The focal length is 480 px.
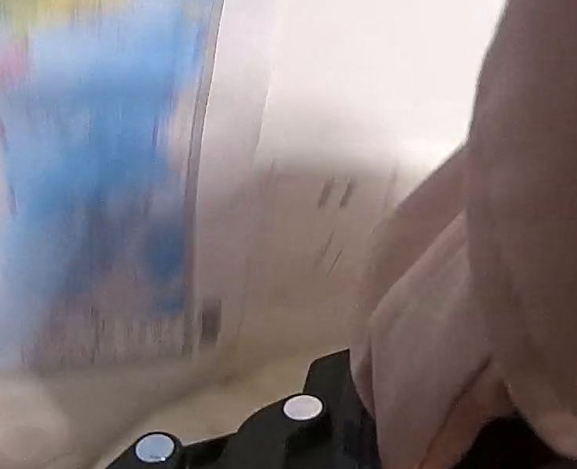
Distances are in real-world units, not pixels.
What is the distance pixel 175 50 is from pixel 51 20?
5.5 centimetres

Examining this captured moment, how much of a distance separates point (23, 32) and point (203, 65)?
0.080 m

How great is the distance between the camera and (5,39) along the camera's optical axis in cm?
14.8

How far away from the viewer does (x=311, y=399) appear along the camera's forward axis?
0.088 m

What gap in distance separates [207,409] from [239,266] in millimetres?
81

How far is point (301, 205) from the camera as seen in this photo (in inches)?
10.73

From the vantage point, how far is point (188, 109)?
20.1cm

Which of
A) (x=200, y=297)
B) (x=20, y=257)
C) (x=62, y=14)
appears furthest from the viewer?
(x=200, y=297)

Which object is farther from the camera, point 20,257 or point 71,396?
point 71,396

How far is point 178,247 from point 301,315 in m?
0.096

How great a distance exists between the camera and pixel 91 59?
0.169 meters

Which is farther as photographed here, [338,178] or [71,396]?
[338,178]

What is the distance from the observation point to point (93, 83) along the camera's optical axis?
0.174 m

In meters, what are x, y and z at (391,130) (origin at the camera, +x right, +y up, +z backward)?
(0.062, 0.063, -0.280)

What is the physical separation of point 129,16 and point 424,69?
0.566 ft

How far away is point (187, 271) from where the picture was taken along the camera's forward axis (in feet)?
0.792

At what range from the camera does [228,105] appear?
212 millimetres

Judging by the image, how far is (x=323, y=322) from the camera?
0.992 feet

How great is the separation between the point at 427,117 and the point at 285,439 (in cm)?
24.9

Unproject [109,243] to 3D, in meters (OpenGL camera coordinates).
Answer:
(-0.082, -0.005, -0.208)

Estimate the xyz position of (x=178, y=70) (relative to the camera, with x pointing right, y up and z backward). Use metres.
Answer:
(-0.048, 0.067, -0.190)

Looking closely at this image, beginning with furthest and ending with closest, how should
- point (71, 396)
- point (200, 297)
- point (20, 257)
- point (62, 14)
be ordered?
point (200, 297) > point (71, 396) > point (20, 257) > point (62, 14)

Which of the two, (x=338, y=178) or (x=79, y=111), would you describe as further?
(x=338, y=178)
